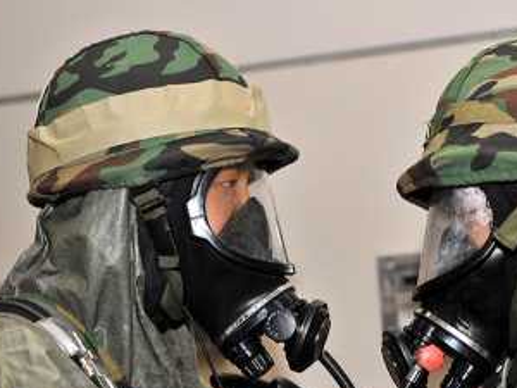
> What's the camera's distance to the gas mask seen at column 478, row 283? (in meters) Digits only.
1.57
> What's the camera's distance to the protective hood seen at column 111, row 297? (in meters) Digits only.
1.60
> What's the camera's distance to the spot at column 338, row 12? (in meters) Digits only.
2.04
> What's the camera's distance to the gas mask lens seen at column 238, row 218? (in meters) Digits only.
1.66
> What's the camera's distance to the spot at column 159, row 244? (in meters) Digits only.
1.62
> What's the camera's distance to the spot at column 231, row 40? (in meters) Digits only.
2.08
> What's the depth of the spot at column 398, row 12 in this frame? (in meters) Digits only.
2.02
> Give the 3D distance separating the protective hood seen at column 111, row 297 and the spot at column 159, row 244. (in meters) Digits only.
0.08
